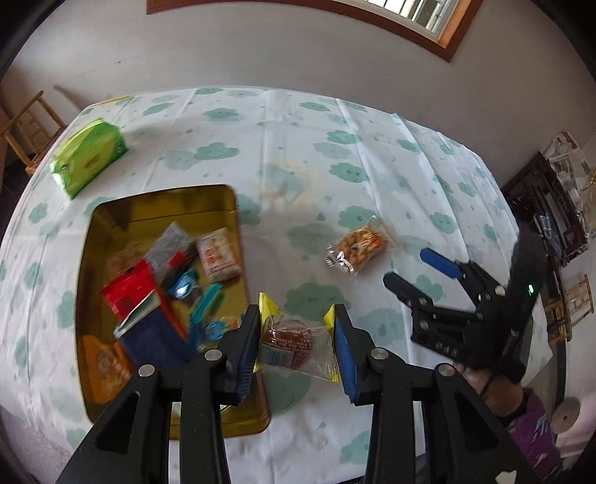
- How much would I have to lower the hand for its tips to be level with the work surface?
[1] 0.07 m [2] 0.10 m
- 2
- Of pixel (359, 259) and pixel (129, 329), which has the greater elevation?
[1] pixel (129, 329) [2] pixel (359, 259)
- 1
